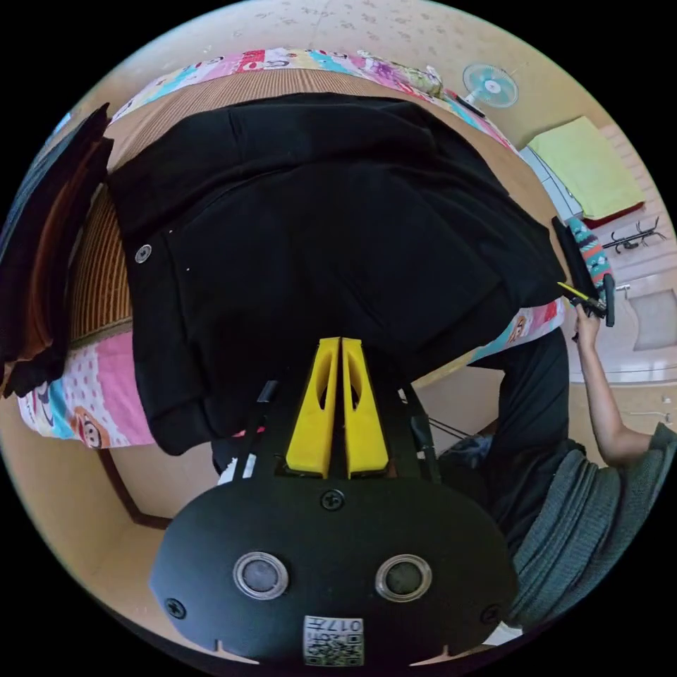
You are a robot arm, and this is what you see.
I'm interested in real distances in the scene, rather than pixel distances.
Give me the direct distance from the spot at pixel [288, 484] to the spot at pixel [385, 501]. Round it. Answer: 1 inch.
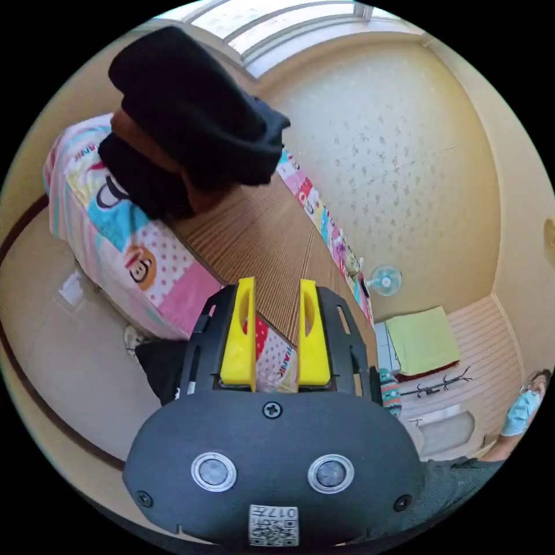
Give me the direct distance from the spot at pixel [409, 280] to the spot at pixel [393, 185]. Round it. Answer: 49 inches.
